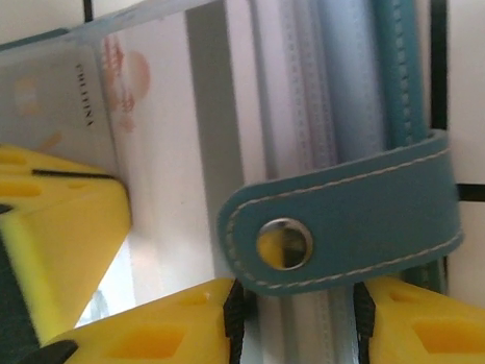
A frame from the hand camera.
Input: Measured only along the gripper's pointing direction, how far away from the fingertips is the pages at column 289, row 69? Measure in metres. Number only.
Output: 0.015
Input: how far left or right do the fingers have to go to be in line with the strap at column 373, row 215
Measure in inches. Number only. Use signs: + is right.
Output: +0.5
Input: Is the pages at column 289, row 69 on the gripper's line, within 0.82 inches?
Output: nope
